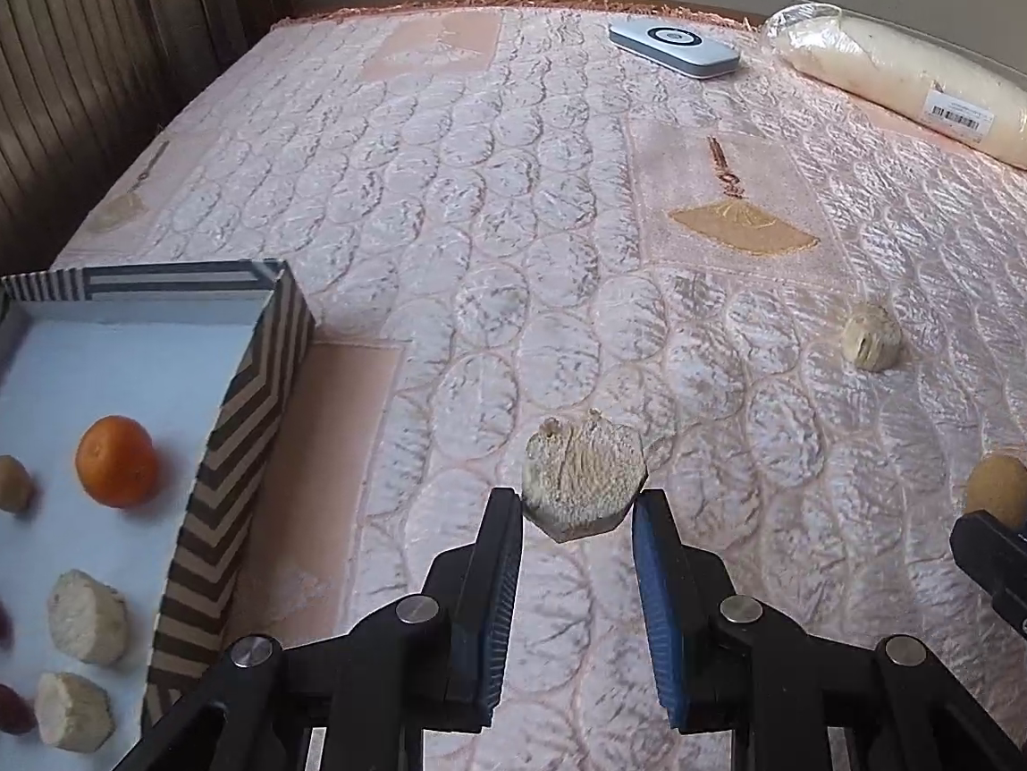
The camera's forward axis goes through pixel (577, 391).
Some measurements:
**What is the position of the beige rough chunk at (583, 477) expressed in the camera frame? Axes: x right, y down, z forward. Answer in centimeters.**
0.2, 2.2, 12.1

